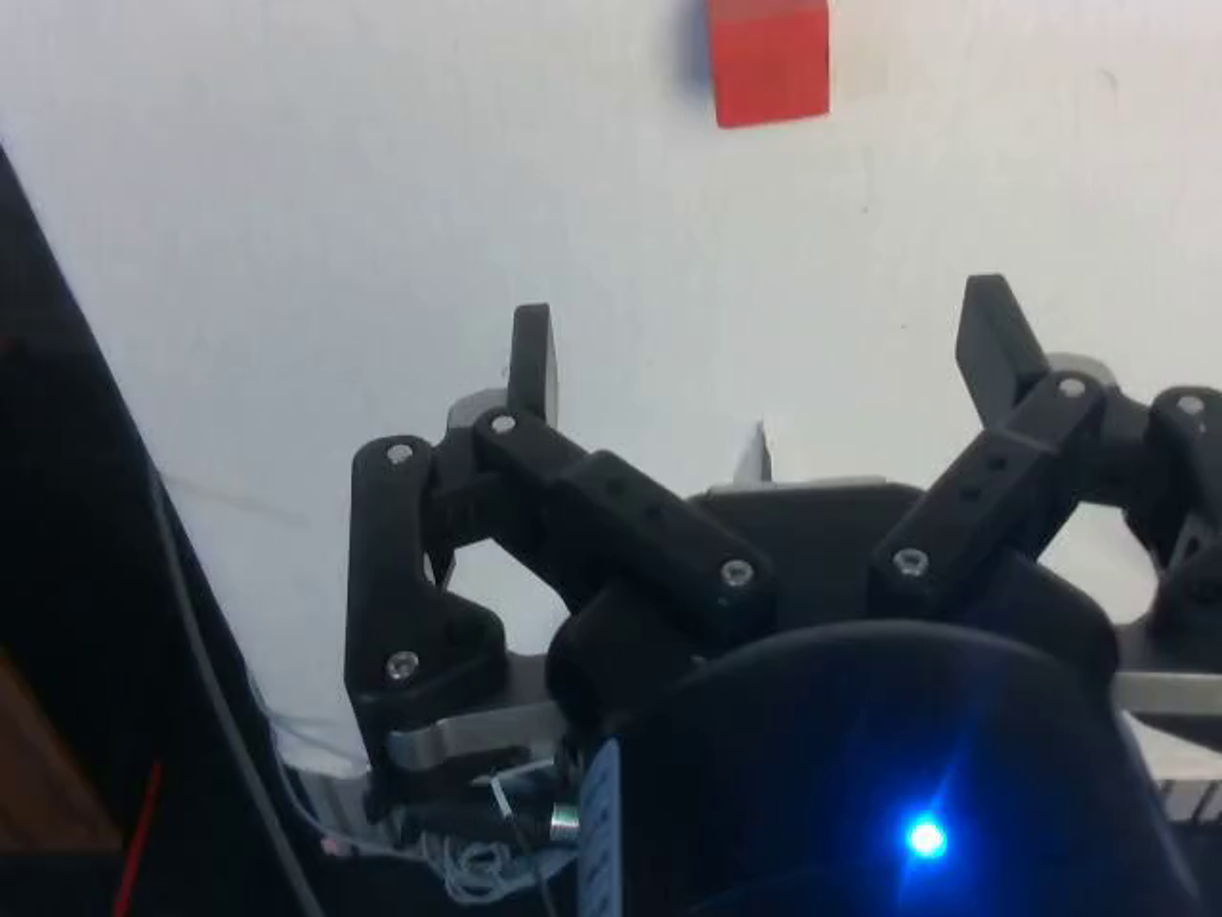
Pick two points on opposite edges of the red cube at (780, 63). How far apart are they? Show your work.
Physical size ≈ 4.9 cm
Edge pixels: (711, 63), (829, 63)
Apparent size = 829 - 711 = 118 px
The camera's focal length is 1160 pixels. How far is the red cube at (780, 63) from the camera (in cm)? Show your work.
Depth = focal length * physical size / apparent size = 1160 * 4.9 / 118 = 48.2 cm
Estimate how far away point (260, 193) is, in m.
0.587
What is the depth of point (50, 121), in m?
0.559
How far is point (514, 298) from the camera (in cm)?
63.3
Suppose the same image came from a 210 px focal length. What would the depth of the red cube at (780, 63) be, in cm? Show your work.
Depth = focal length * physical size / apparent size = 210 * 4.9 / 118 = 8.7 cm
